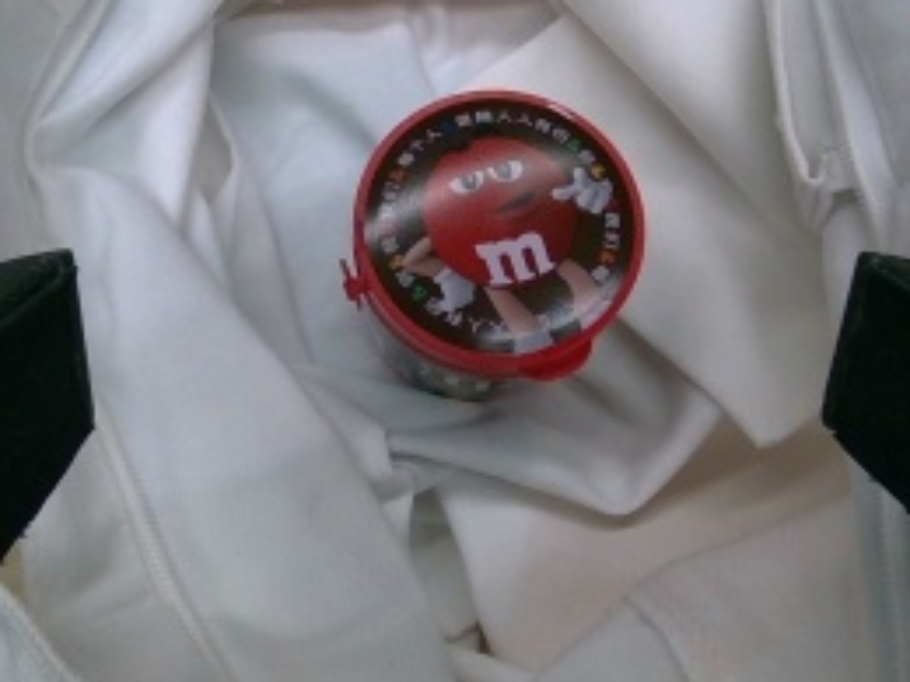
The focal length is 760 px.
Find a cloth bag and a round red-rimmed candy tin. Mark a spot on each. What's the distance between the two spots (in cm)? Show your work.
Cloth bag: at (316, 529), depth ≈ 16.1 cm
Round red-rimmed candy tin: at (498, 197), depth ≈ 16.4 cm
Offset in the image plane ≈ 8.1 cm
Depth offset = 16.4 − 16.1 = 0.3 cm
Straight-line distance = √(offset in the image plane² + depth offset²) = √(8.1² + 0.3²) = 8.1 cm
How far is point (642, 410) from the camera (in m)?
0.215
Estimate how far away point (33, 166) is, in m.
0.192
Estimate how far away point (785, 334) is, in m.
0.213
